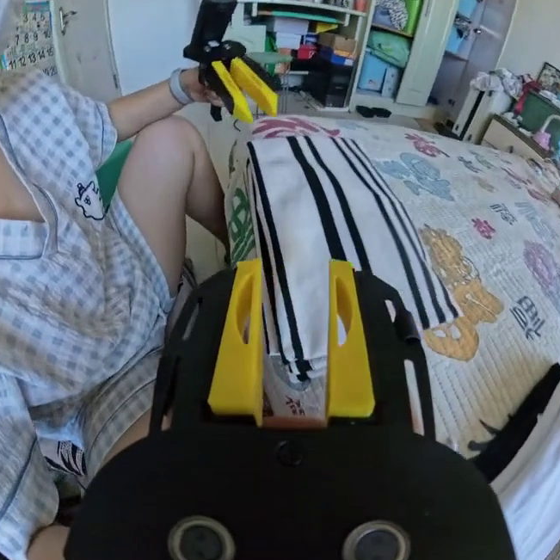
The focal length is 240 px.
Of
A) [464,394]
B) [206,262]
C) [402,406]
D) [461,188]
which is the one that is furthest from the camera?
[206,262]

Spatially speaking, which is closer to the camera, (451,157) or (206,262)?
(451,157)

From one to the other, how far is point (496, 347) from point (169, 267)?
0.609 m

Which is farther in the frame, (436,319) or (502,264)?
(502,264)

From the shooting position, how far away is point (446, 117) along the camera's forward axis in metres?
1.921

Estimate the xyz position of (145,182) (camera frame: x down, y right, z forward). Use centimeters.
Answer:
(-19.1, -27.3, 42.2)

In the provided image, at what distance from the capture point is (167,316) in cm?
53.0

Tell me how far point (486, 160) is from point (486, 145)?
1270 mm

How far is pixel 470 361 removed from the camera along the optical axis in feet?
0.709

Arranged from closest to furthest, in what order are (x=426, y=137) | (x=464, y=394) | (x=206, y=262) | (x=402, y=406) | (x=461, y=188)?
1. (x=402, y=406)
2. (x=464, y=394)
3. (x=461, y=188)
4. (x=426, y=137)
5. (x=206, y=262)

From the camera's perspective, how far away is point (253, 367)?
0.070 meters

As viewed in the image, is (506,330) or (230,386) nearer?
(230,386)

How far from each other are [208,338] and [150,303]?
364 mm

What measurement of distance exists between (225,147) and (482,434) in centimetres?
153.8

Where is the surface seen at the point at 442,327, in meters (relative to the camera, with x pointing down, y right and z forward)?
(0.057, 0.187, 0.240)

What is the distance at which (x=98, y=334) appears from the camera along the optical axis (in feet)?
0.880

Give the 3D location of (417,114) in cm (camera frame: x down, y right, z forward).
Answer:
(-169.0, 141.2, 188.4)

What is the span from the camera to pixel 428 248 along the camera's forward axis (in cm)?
30.8

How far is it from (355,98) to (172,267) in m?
2.190

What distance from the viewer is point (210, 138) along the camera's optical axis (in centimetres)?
133.7

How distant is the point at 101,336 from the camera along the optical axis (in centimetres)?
27.1

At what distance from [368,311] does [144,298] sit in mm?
387

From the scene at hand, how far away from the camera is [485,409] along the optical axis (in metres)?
0.184
